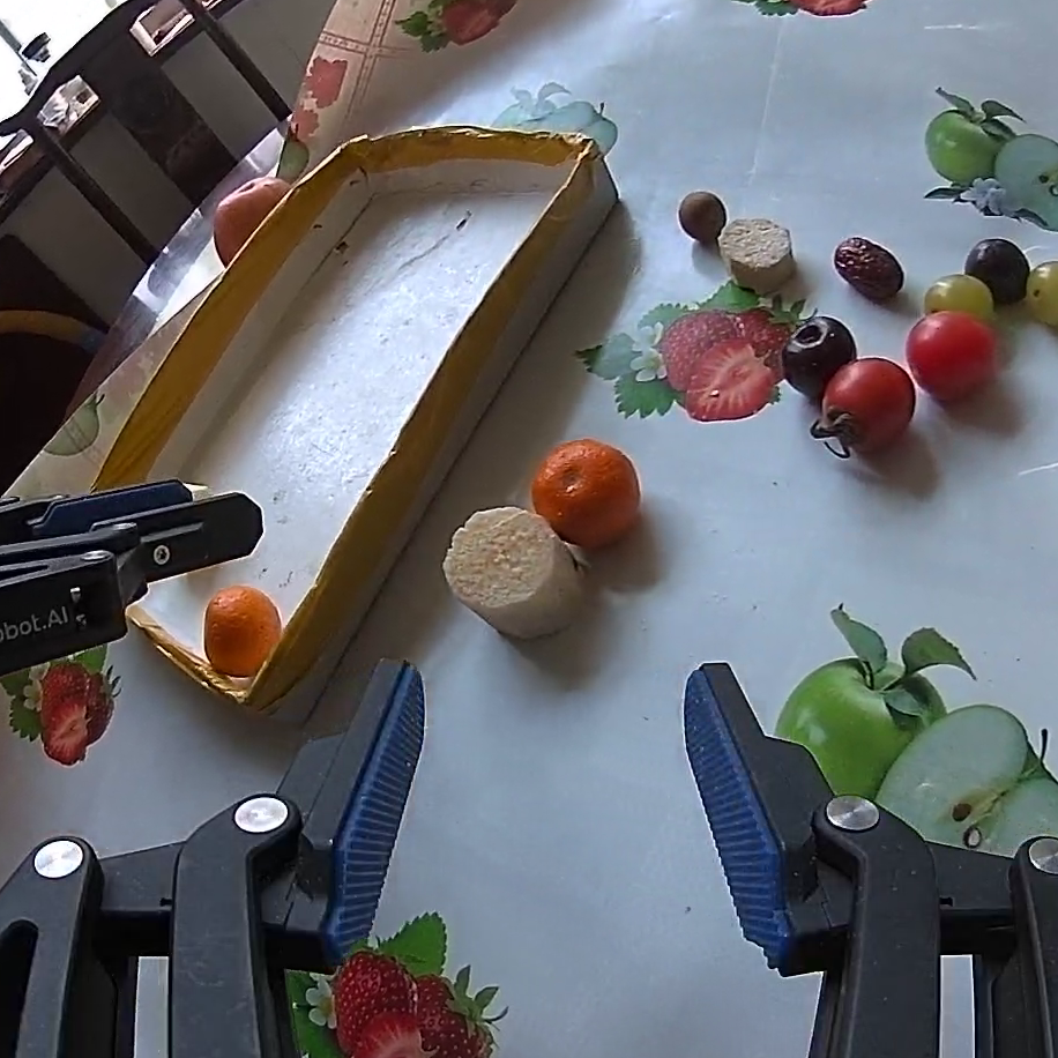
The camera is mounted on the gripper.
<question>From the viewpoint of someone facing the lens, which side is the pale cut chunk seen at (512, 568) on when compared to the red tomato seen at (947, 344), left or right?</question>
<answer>right</answer>
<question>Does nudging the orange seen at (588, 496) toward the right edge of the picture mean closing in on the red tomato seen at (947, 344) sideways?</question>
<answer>yes</answer>
